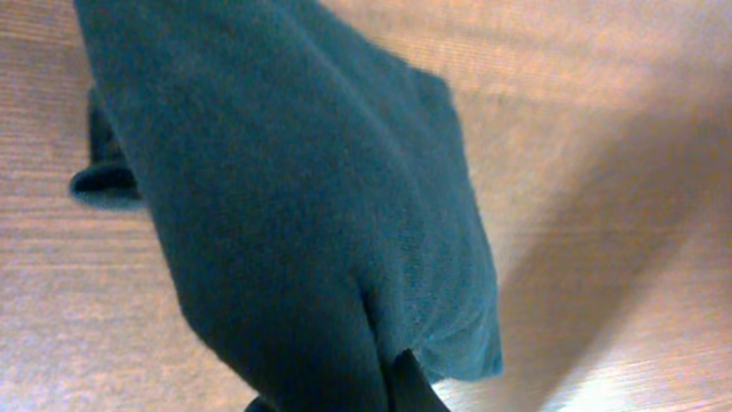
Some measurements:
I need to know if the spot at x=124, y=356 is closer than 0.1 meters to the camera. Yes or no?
No

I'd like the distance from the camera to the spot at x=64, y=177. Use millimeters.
173 millimeters

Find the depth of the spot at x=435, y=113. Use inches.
9.1 inches

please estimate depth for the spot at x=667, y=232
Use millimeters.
307 millimeters

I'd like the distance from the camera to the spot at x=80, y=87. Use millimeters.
174 millimeters

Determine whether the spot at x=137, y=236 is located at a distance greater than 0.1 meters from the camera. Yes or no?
Yes

